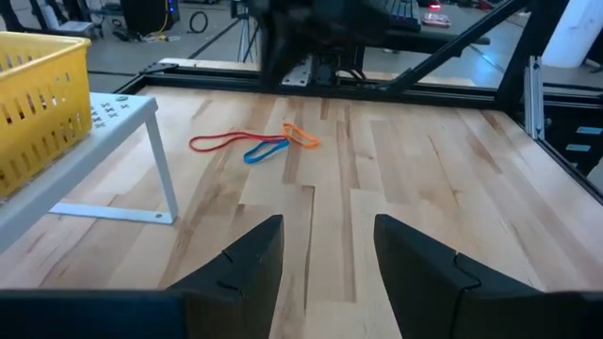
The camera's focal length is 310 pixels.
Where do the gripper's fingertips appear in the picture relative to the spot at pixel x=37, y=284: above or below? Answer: above
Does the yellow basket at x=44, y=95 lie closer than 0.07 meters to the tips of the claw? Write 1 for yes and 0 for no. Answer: 0
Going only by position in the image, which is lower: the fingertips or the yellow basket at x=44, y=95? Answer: the fingertips
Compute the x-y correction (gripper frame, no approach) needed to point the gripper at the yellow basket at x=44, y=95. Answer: left: 0.148 meters, then up: 0.039 meters
